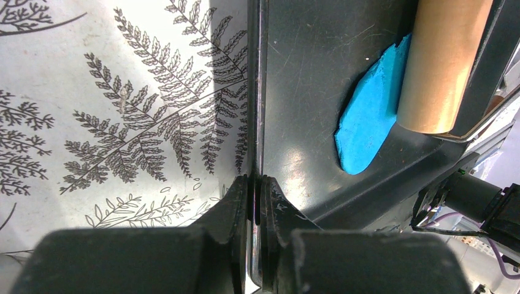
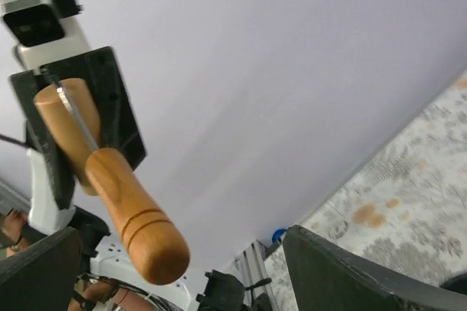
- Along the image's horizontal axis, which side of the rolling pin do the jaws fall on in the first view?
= left
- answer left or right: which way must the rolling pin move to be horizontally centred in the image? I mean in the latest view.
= right
